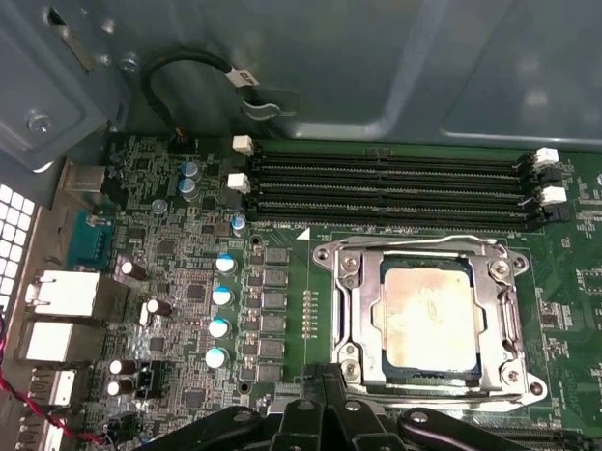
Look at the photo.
What's the length of the vector from the cpu near (430, 317) to pixel (455, 180)? Tell me briefly. The distance from the cpu near (430, 317) to pixel (455, 180) is 7 centimeters.
what is distance of the cpu near (430, 317) to the camera
Tell me briefly. Seen from the camera, the cpu near (430, 317) lies at a depth of 17 centimeters.
How far does pixel (584, 153) sit from pixel (344, 146)? Tell me briefly. As the crow flies, pixel (344, 146) to pixel (584, 153) is 13 centimeters.
What's the depth of pixel (227, 242) in this frame? Tell me briefly. The range from the camera to pixel (227, 242) is 18 centimeters.
Say the depth of pixel (485, 201). Tell me briefly. The depth of pixel (485, 201) is 19 centimeters.
distance from pixel (375, 376) to pixel (485, 201)? Tell me briefly. A string stretched from pixel (375, 376) to pixel (485, 201) would measure 10 centimeters.
How far is pixel (344, 146) from where the picture was taken? Tell me briefly. Looking through the camera, pixel (344, 146) is about 20 centimeters away.
Need depth of pixel (375, 376) from the camera. Tell me briefly. Pixel (375, 376) has a depth from the camera of 16 centimeters.
